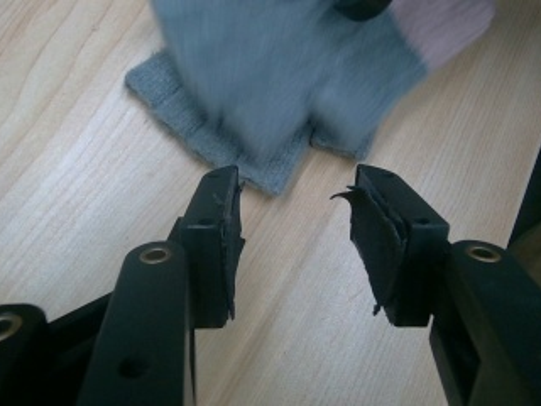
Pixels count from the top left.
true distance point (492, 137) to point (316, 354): 15.0 cm
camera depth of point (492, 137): 20.0 cm
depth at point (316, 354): 15.3 cm
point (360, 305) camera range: 16.2 cm
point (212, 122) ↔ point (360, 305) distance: 10.6 cm
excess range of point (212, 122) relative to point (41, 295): 2.4 cm
